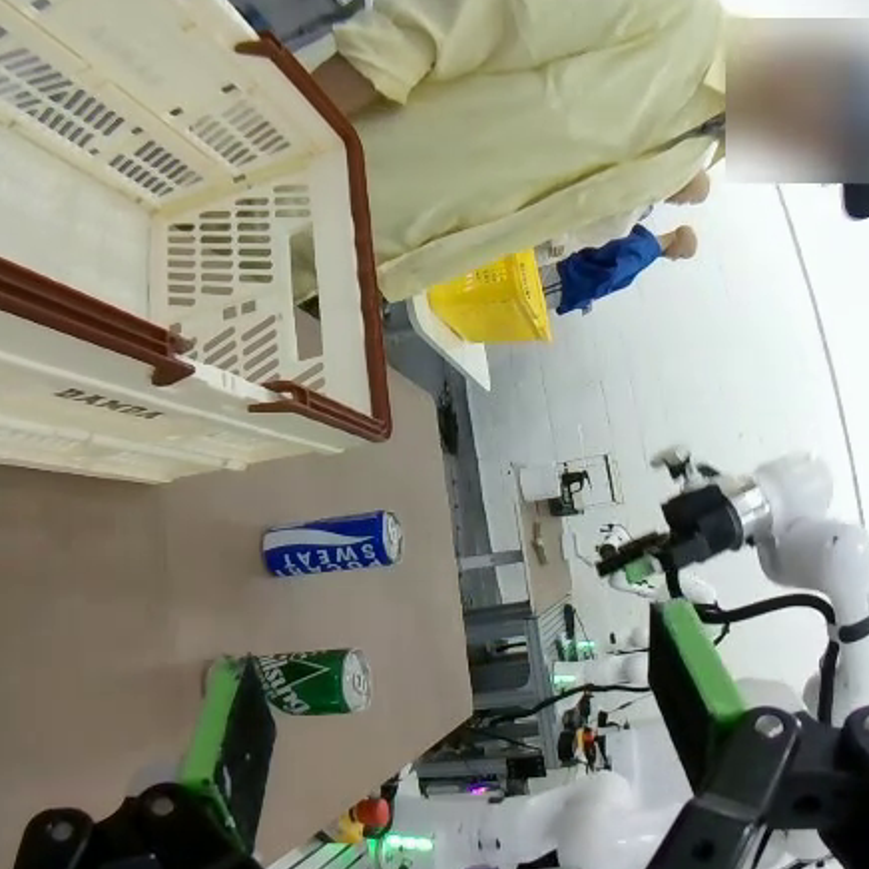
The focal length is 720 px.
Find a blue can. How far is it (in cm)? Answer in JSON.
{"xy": [357, 543], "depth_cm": 66.8}
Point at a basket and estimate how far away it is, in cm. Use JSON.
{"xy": [64, 170], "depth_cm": 47.9}
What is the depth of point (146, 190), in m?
0.553
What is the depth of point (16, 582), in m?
0.395
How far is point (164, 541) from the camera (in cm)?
54.8
